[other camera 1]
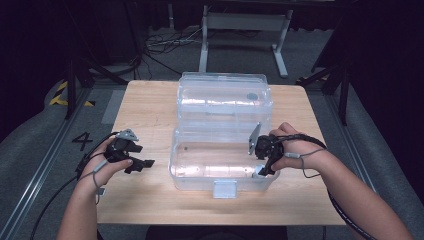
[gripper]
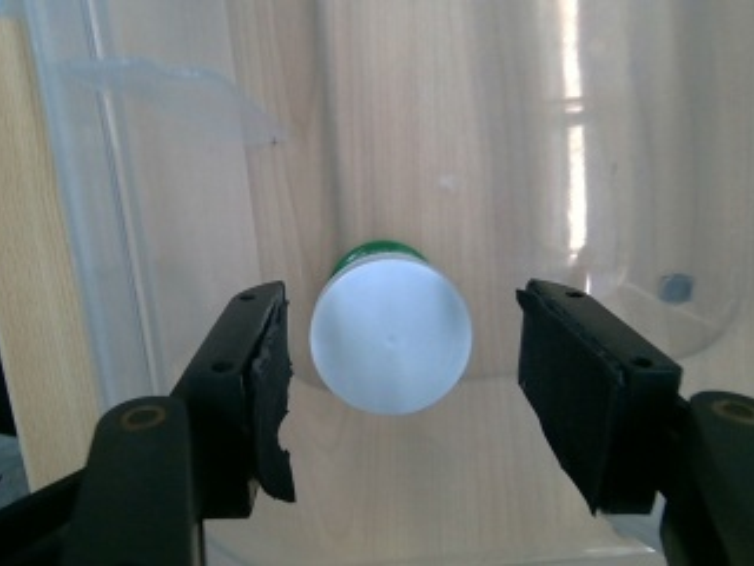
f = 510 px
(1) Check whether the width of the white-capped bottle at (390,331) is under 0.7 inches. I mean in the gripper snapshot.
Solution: no
